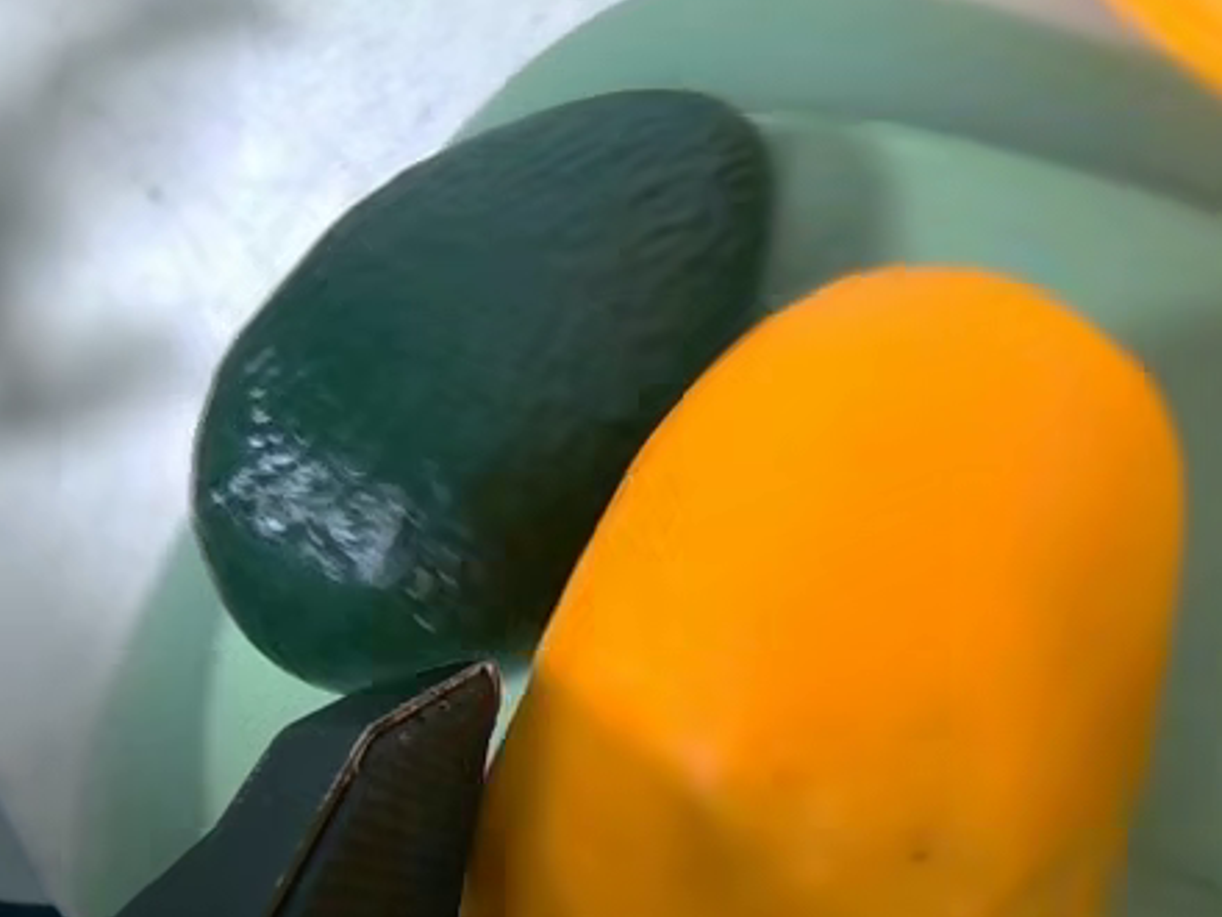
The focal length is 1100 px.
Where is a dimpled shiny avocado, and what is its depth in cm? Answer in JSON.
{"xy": [434, 404], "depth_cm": 11.3}
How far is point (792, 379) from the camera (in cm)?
8.7
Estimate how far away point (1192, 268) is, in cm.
13.1
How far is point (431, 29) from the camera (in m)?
0.194
